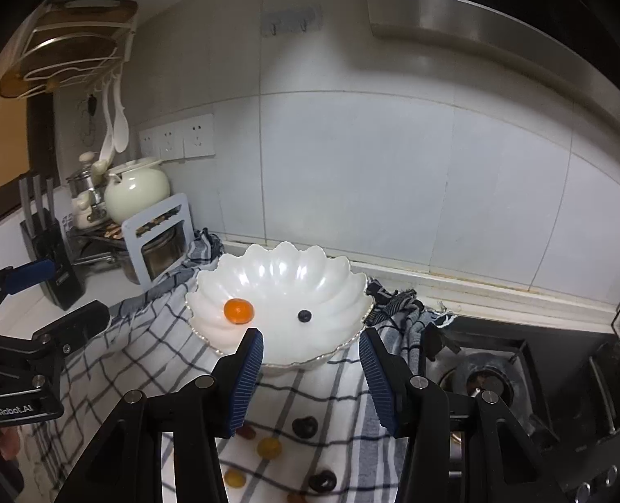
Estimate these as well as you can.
1. how far away is point (360, 431) from the camera in this shot
Options: 10.3 centimeters | 22.2 centimeters
22.2 centimeters
2. What's the depth to point (130, 138)?
Options: 28.2 centimeters | 89.7 centimeters | 50.3 centimeters
50.3 centimeters
3. For point (159, 181) and point (256, 472), whose distance to the camera is larger?
Options: point (159, 181) | point (256, 472)
point (159, 181)
